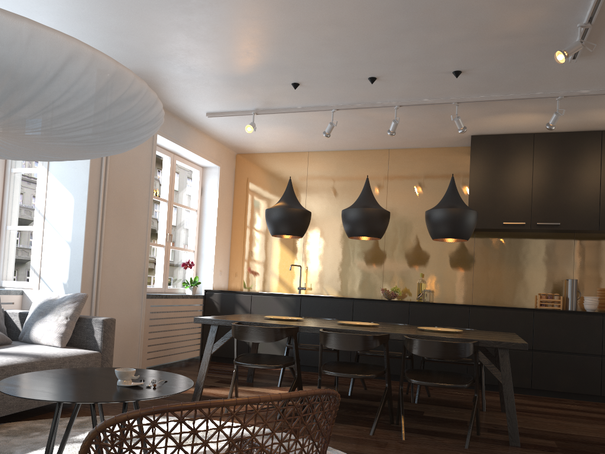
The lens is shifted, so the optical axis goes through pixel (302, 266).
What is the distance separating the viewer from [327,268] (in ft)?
22.3

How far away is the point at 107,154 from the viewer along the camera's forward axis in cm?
226

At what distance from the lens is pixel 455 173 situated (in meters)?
6.36

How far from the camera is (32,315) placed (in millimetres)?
3938

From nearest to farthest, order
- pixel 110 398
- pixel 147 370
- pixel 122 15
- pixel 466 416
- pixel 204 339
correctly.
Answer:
pixel 110 398
pixel 147 370
pixel 122 15
pixel 466 416
pixel 204 339

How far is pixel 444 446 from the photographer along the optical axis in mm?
3340

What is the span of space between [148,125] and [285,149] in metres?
4.98

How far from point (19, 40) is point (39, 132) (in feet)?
1.57

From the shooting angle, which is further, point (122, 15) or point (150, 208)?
point (150, 208)

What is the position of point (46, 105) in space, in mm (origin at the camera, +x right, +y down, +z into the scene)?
(-805, -505, 1643)

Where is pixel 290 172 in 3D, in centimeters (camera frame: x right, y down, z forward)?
(-16, -126, 702)

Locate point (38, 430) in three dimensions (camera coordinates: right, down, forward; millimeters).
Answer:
(-1603, 998, 3174)

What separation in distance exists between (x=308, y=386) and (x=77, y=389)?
10.3 ft

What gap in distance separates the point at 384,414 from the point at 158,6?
11.1 feet

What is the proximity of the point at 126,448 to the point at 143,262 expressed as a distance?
14.9 feet

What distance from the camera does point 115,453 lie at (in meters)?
1.00

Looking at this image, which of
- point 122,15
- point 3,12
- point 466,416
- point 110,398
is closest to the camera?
point 3,12

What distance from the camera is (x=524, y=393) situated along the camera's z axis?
5.37m

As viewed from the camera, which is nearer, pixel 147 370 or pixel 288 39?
pixel 147 370

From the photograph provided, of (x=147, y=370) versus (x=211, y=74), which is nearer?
(x=147, y=370)

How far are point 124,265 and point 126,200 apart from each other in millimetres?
627

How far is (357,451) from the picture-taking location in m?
3.13

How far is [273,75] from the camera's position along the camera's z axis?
4.54 meters
